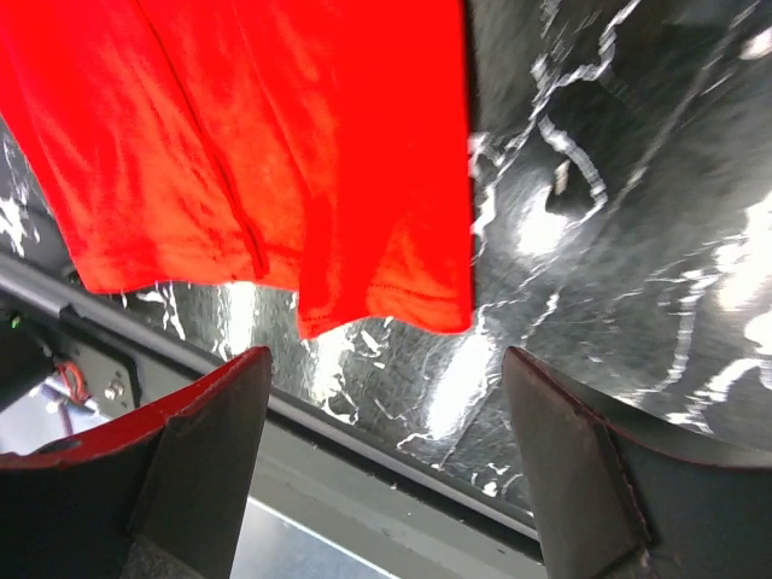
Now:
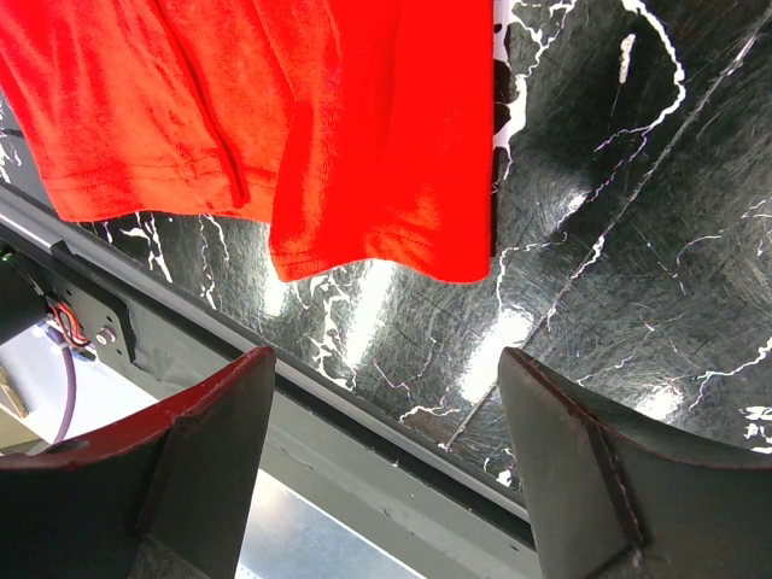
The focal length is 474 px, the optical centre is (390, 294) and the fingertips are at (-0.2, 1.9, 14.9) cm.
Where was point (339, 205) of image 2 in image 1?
[353, 278]
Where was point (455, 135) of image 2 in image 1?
[442, 225]
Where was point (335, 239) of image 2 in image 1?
[349, 301]
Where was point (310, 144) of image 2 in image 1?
[329, 233]
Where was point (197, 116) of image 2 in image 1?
[226, 207]
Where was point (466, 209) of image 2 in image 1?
[452, 278]
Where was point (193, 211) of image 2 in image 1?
[218, 281]
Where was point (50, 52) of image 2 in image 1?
[93, 156]
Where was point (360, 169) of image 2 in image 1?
[369, 250]
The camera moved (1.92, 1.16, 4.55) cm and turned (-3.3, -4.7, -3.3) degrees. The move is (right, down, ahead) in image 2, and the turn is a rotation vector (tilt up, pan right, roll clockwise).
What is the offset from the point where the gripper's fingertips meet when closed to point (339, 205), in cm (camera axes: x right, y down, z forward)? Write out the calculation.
In image 1: (353, 278)
Lens distortion: small
With the camera's turn undone = (353, 278) rotated by (3.3, 4.7, 3.3) degrees = (394, 250)
Disparity in x = 394 - 339 = 55 px
Pixels from centre = 394 - 390 = 4 px
Depth = (focal length * move right - pixels from centre * move ahead) / disparity = (474 * 1.92 - 4 * 4.55) / 55 = (910.08 - 18.2) / 55 = 891.88 / 55 = 16.2 cm
Right of the camera = (x - centre x) * depth / focal length = (339 - 390) * 16.2 / 474 = -1.7 cm
Down from the camera = (y - centre y) * depth / focal length = (205 - 294) * 16.2 / 474 = -3.0 cm
From the fingertips = (right, down, depth) - fingertips = (-1.7, -3.0, 16.2) - (-0.2, 1.9, 14.9) = (-1.5, -4.9, 1.3) cm
Would the fingertips close on that exact spot? no
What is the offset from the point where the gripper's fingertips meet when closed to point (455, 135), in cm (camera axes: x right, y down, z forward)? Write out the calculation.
In image 1: (442, 225)
Lens distortion: small
With the camera's turn undone = (442, 225) rotated by (3.3, 4.7, 3.3) degrees = (487, 200)
Disparity in y = 200 - 135 = 65 px
Pixels from centre = 200 - 294 = -94 px
Depth = (focal length * move down - pixels from centre * move ahead) / disparity = (474 * 1.16 - (-94) * 4.55) / 65 = (549.84 - (-427.7)) / 65 = 977.54 / 65 = 15.0 cm
Right of the camera = (x - centre x) * depth / focal length = (455 - 390) * 15.0 / 474 = 2.1 cm
Down from the camera = (y - centre y) * depth / focal length = (135 - 294) * 15.0 / 474 = -5.0 cm
From the fingertips = (right, down, depth) - fingertips = (2.1, -5.0, 15.0) - (-0.2, 1.9, 14.9) = (2.3, -6.9, 0.1) cm
Would the fingertips close on that exact spot? no
